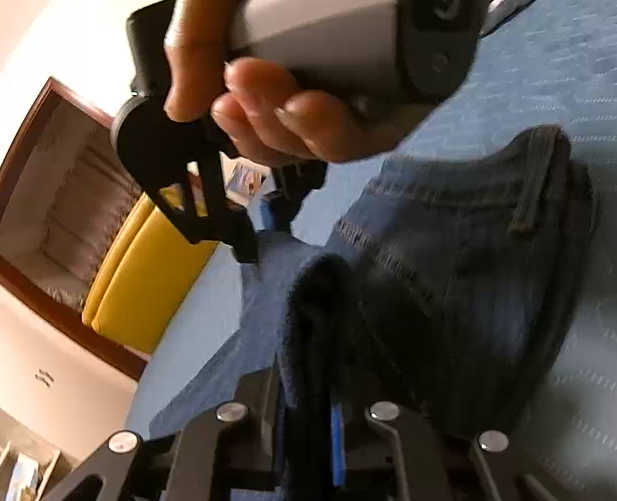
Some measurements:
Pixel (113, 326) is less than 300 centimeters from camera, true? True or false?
true

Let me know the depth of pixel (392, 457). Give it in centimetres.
6.6

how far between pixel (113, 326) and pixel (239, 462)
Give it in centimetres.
187.7

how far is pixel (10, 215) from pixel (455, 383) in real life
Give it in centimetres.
431.0

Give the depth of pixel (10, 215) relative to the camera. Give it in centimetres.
283.1

